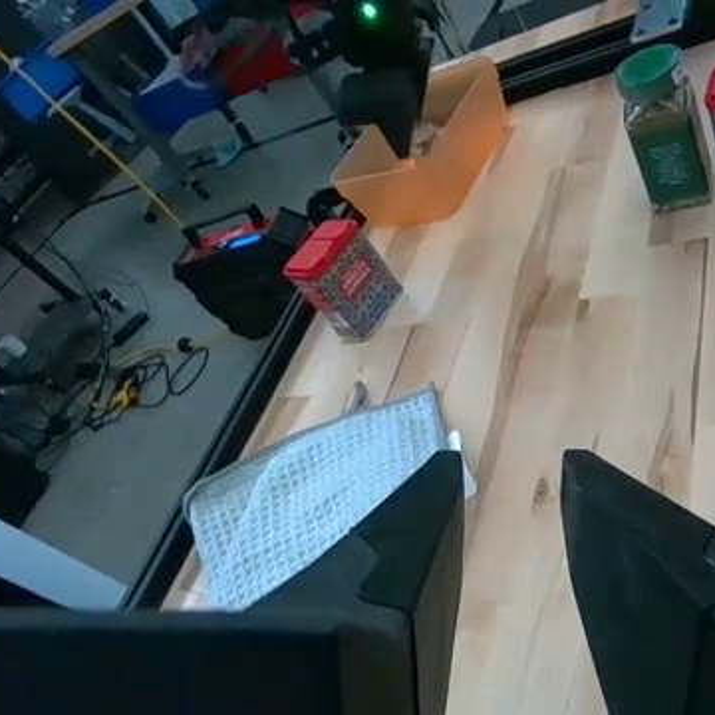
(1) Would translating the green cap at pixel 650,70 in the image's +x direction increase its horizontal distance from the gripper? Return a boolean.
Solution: true
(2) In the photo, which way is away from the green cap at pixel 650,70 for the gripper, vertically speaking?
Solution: down
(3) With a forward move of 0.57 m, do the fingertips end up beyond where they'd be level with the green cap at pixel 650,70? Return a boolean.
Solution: true
